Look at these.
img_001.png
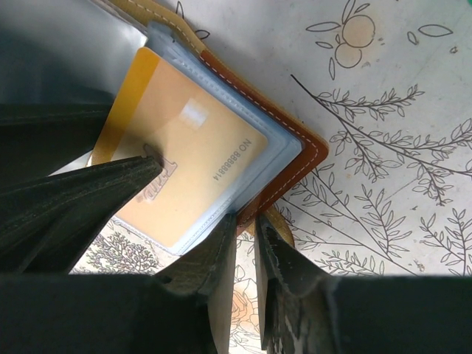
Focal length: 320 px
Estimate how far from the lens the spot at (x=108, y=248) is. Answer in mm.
Roughly 199mm from the viewpoint.

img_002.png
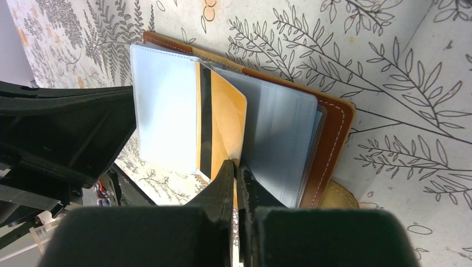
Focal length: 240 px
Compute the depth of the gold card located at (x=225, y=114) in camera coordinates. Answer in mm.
Depth: 137mm.

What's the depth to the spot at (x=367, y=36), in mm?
Roughly 89mm from the viewpoint.

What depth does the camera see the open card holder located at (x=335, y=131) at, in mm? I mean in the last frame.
About 105mm from the camera.

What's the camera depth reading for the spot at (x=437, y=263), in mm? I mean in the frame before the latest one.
Approximately 136mm.

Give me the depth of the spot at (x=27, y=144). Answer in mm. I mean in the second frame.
It's about 148mm away.

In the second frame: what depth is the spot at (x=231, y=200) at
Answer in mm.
Roughly 88mm from the viewpoint.

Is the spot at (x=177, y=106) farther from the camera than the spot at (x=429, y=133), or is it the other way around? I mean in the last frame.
The spot at (x=177, y=106), I'd say.

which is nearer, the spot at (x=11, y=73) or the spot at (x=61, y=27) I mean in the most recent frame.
The spot at (x=61, y=27) is closest.

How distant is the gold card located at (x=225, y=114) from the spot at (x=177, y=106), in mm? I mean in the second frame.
That's roughly 44mm.

